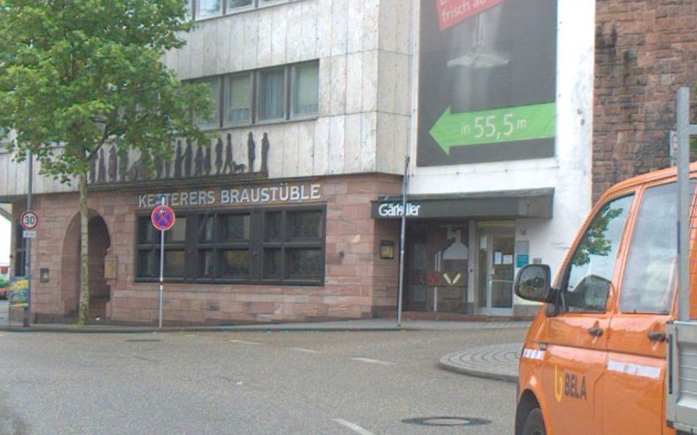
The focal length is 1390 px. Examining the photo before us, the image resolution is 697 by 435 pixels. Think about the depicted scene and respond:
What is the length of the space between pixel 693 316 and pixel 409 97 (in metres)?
32.4

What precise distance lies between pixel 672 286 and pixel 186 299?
38274mm

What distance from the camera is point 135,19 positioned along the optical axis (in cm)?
3963

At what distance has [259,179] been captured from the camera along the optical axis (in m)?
41.0

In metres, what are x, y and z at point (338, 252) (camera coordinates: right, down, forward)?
(-0.27, 0.92, 38.96)

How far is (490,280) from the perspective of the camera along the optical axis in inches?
1539

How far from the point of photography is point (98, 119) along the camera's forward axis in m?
37.4

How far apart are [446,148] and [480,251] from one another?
2802 millimetres

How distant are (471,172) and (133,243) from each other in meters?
14.1

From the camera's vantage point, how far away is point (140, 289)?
150 feet

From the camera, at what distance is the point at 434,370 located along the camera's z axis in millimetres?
20923

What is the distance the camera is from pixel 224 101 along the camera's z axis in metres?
42.8

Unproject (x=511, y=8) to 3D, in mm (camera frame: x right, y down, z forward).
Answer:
(4213, -5135, 36098)

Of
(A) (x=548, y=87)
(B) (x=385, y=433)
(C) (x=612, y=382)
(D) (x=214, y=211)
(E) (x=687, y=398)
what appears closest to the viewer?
(E) (x=687, y=398)

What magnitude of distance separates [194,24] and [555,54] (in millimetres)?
13788

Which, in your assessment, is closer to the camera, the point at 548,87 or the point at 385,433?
the point at 385,433

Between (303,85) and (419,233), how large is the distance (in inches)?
211

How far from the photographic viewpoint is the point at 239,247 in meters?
42.3

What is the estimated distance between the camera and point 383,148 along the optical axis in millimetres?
37677

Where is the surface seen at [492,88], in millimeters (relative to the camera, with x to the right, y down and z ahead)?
(3745, -3202, 36461)

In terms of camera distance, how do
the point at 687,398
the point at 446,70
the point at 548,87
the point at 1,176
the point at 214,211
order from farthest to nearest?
the point at 1,176 > the point at 214,211 > the point at 446,70 > the point at 548,87 > the point at 687,398

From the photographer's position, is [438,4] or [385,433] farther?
[438,4]

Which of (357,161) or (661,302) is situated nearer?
(661,302)
